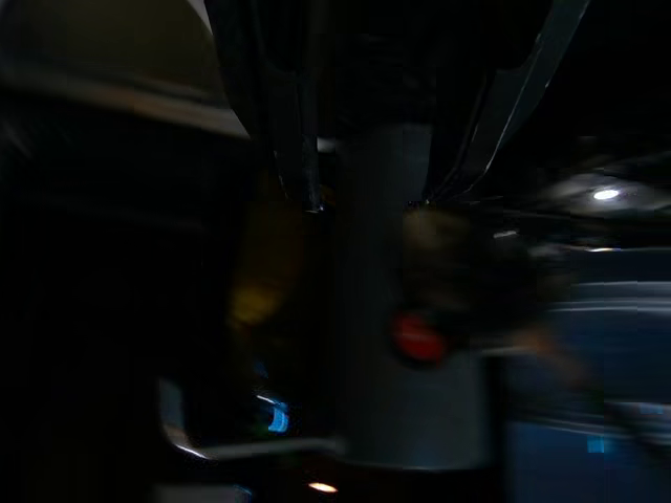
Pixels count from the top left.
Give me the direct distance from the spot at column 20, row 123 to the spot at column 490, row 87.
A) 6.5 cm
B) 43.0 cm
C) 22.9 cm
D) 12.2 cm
B

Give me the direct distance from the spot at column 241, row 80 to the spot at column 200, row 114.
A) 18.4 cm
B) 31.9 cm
B

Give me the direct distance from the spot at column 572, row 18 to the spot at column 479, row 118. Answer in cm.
2.0 cm.

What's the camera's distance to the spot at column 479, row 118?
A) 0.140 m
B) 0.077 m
B

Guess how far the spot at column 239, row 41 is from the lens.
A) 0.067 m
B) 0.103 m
A

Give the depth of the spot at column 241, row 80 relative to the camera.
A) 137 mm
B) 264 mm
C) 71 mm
C

